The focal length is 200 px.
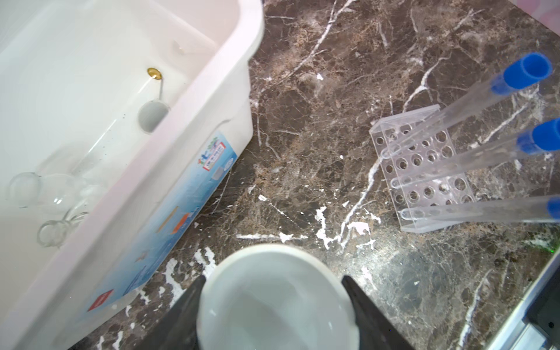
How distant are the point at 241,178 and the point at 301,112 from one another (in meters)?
0.12

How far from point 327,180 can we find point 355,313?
201 millimetres

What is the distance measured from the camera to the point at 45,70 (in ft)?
0.70

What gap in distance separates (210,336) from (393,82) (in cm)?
34.6

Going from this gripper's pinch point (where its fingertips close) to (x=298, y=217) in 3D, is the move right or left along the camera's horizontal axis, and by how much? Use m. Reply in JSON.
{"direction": "right", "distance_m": 0.034}

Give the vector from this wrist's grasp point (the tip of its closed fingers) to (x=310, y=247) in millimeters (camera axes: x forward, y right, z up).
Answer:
(159, 50, -38)

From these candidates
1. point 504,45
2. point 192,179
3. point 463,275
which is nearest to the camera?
point 192,179

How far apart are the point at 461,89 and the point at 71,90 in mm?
520

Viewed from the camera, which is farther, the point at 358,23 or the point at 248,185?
the point at 358,23

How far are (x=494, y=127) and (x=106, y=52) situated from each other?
20.60 inches

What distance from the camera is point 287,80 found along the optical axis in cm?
29.7

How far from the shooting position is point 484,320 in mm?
230

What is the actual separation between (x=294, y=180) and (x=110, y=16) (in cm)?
29.0

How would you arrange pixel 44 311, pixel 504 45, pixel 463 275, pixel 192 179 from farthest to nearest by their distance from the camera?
pixel 504 45
pixel 463 275
pixel 192 179
pixel 44 311

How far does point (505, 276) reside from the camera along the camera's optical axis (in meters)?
0.24

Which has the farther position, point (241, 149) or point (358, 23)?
point (358, 23)

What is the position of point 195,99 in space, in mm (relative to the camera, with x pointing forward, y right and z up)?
(106, -41, 38)

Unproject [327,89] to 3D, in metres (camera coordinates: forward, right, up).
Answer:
(0.291, 0.081, 0.117)

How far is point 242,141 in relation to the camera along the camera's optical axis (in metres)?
0.24

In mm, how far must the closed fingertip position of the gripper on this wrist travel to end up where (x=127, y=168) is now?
91

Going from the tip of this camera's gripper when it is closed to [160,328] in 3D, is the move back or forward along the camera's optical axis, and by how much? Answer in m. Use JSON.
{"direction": "back", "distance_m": 0.030}

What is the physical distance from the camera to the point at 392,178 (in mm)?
260

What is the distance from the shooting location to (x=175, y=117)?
0.341 feet

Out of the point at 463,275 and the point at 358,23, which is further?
the point at 358,23

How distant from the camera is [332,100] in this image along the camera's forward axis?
287 millimetres

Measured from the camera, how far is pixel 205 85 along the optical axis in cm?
10.7

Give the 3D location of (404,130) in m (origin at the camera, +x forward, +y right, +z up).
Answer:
(0.236, 0.159, 0.049)
